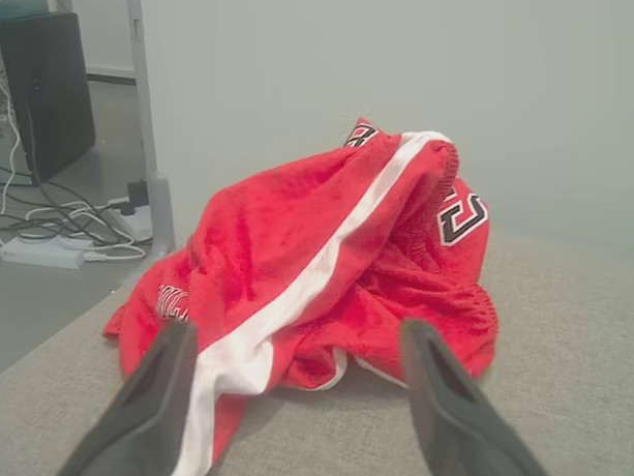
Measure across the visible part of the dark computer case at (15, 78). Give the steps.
Actual size ~ 45.0 cm
Edge pixels: (6, 20), (32, 184)
Size in the image = sqrt((32 - 6)**2 + (184 - 20)**2) = 166 px
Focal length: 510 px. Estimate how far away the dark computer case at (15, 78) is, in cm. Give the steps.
Depth = focal length * actual size / size in the image = 510 * 45.0 / 166 = 138.3 cm
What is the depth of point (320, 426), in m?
0.26
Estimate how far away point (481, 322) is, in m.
0.29
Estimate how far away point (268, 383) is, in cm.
25.3
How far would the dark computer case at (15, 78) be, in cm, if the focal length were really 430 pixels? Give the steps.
Depth = focal length * actual size / size in the image = 430 * 45.0 / 166 = 116.6 cm
